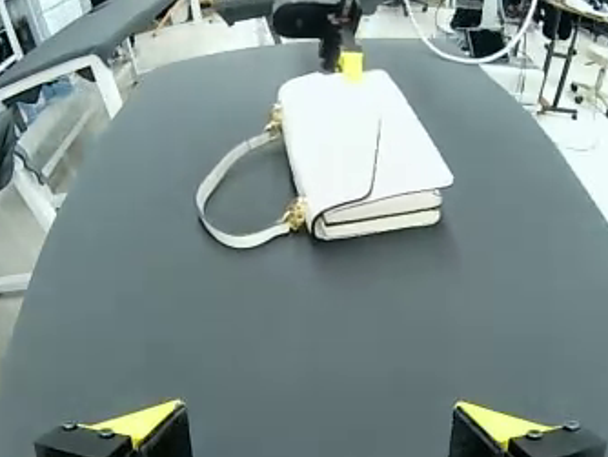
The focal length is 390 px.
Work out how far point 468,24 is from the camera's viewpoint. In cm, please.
202.4 cm
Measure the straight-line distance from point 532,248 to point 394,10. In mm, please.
4386 mm
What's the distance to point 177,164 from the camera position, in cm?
48.2 cm
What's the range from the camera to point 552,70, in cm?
238.2 cm
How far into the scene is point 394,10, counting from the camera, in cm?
382.7 cm
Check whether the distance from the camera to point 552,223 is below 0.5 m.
Yep
